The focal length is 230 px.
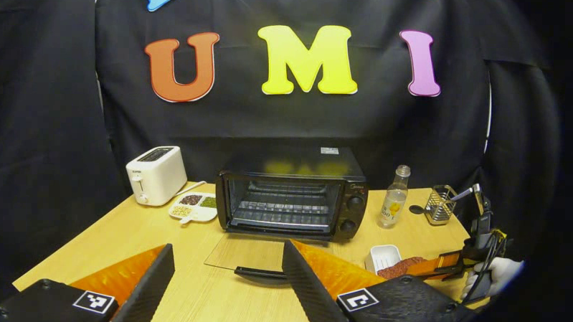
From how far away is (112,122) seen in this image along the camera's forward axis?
2.451 feet

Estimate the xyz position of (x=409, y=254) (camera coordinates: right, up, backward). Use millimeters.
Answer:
(305, -245, -441)

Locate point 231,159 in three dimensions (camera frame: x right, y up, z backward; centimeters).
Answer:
(-13.0, 0.4, -53.8)

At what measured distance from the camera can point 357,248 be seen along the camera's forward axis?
48.3 centimetres

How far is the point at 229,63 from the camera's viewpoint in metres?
0.715

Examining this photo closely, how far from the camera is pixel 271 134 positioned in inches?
31.18

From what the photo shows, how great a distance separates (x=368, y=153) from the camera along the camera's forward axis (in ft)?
2.668

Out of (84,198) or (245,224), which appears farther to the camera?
(84,198)

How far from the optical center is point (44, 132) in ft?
1.492

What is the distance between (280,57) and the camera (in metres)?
0.710

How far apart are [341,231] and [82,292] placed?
1.616 feet

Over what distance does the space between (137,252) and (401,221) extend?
68.5cm

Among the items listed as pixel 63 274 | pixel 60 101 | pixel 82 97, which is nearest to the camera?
pixel 63 274

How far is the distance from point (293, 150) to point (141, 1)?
0.926m

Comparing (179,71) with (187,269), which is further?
(179,71)

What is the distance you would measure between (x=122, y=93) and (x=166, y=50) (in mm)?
265

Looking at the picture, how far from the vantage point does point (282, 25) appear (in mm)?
670
